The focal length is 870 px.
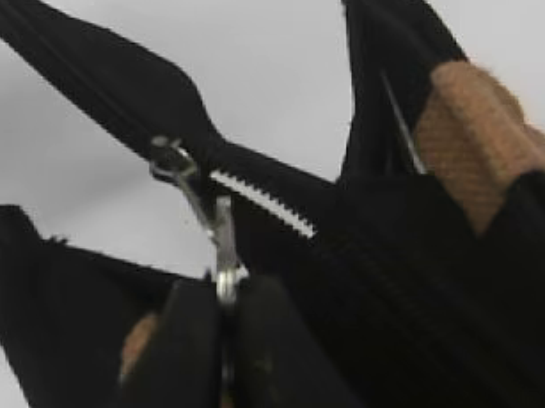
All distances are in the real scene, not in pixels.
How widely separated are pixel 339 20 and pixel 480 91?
0.216 meters

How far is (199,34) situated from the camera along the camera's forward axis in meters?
0.384

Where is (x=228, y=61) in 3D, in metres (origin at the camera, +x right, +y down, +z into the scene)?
(-0.019, -0.062, 0.377)

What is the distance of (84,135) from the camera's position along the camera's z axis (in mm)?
371

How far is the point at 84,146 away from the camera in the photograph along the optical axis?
368mm

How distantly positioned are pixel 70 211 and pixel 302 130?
0.102 metres

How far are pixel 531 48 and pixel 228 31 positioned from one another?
128mm

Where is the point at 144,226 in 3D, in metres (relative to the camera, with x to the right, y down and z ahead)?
(-0.052, 0.009, 0.351)

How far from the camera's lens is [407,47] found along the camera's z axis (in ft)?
0.567

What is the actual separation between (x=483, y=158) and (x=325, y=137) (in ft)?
0.623

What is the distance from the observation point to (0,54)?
0.391 metres

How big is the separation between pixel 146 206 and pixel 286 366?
266mm

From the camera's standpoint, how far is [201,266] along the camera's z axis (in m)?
0.340

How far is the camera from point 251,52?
377 mm

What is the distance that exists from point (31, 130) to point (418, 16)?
240mm

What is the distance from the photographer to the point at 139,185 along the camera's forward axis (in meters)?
0.359

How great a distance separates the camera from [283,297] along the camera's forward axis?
112 mm

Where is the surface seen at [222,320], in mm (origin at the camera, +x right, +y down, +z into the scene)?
(-6, 14, 106)
